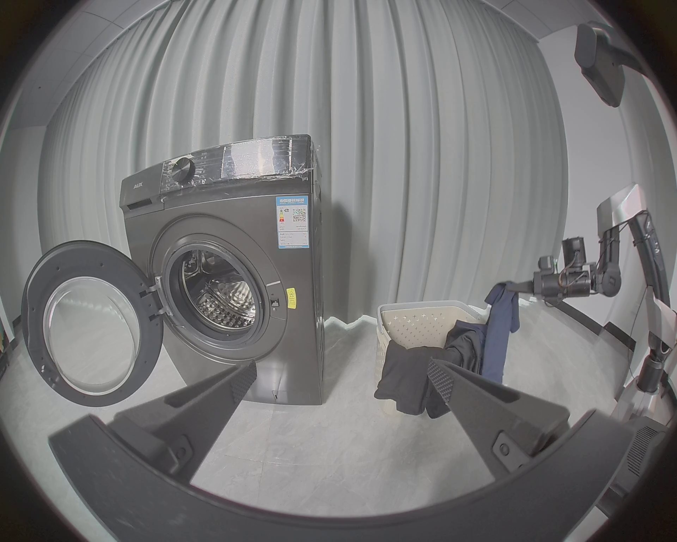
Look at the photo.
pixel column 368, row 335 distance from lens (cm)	103
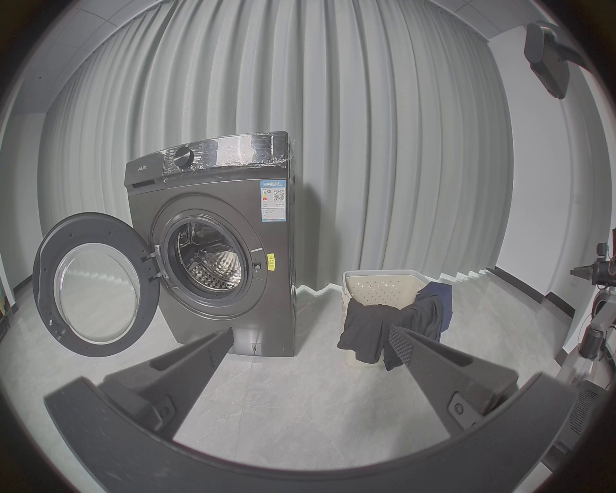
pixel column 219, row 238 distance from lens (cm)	77
